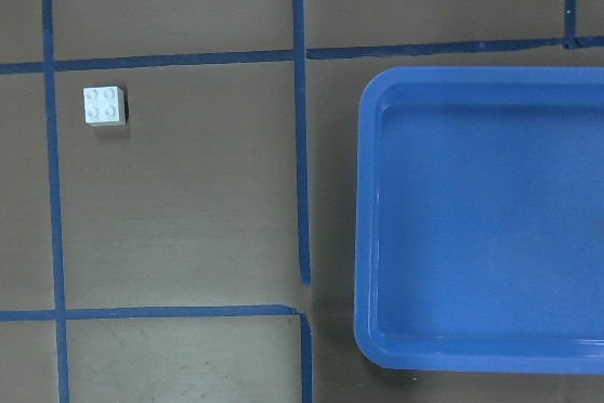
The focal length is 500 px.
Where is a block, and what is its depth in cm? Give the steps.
Pixel: (104, 105)
Edge pixels: (84, 107), (127, 105)
Size in pixels = √((127 − 84)² + (107 − 105)²) = 43 px
Physical size ≈ 3.9 cm
Distance = focal length × physical size ÷ size in pixels = 500 × 3.9 ÷ 43 = 45.3 cm
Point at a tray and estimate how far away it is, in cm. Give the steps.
Pixel: (485, 218)
Edge pixels: (478, 67), (478, 371)
Size in pixels = 371 − 67 = 304 px
Physical size ≈ 26.4 cm
Distance = focal length × physical size ÷ size in pixels = 500 × 26.4 ÷ 304 = 43.4 cm
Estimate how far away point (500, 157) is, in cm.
46.1
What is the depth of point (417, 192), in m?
0.47
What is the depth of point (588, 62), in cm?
45.4
